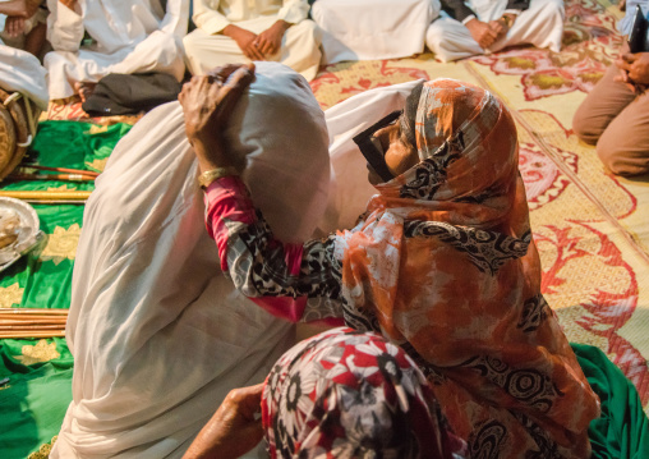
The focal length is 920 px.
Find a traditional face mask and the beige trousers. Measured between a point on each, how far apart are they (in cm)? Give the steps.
Traditional face mask: at (376, 146), depth: about 185.4 cm
Beige trousers: at (230, 51), depth: about 394.4 cm
Offset across the image: about 77.7 cm
Depth offset = 394.4 - 185.4 = 209.0 cm
Straight-line distance = sqrt(offset across the image^2 + depth offset^2) = sqrt(77.7^2 + 209.0^2) = 223.0 cm
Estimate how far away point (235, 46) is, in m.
3.952
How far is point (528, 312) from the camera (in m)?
1.936
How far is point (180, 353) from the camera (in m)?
1.882
